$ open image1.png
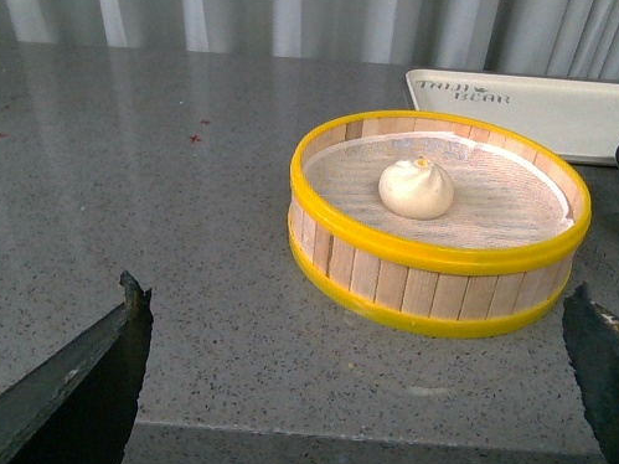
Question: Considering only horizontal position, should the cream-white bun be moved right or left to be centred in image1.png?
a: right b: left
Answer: b

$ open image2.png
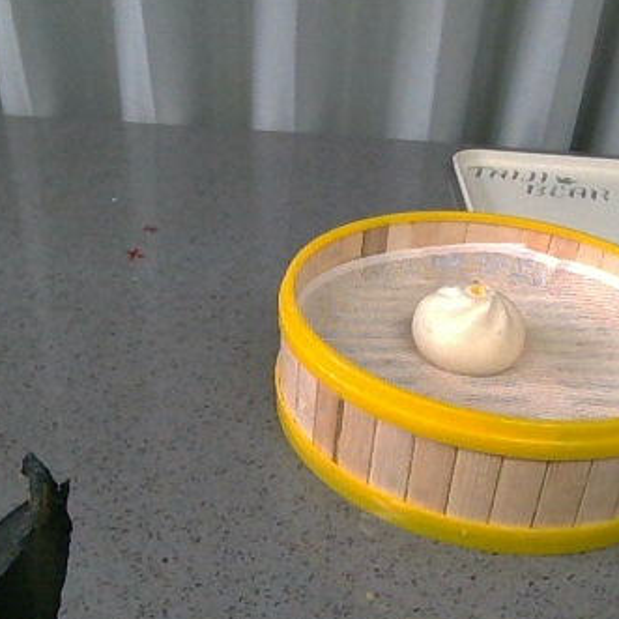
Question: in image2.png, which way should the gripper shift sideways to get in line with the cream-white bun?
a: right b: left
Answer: a

